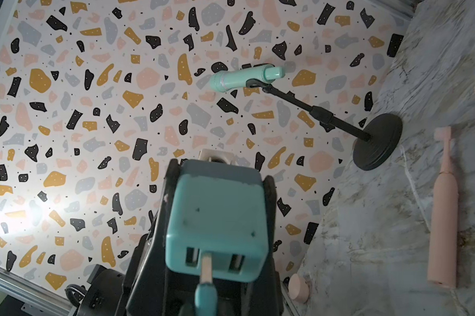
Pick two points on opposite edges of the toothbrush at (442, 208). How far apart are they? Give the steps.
Actual span ≈ 20.8 cm
Edge pixels: (441, 286), (445, 126)
Span in pixels = √((445 - 441)² + (286 - 126)²) = 160 px
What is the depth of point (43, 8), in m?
0.71
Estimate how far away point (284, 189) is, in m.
0.71
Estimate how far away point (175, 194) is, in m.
0.12
